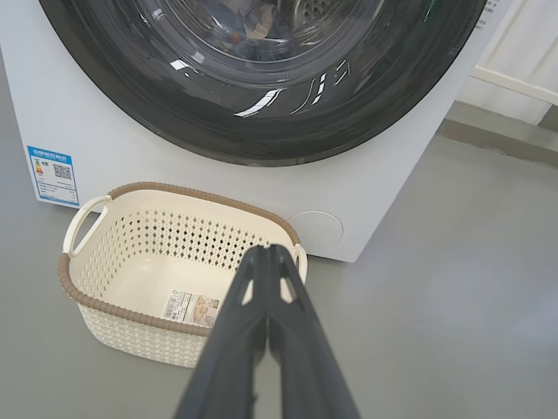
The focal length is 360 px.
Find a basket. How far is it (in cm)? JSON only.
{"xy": [149, 266], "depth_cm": 56.0}
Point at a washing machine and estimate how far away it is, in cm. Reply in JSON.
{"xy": [240, 67], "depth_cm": 43.9}
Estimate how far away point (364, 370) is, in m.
0.509
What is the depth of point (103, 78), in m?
0.404
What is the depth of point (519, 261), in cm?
80.5
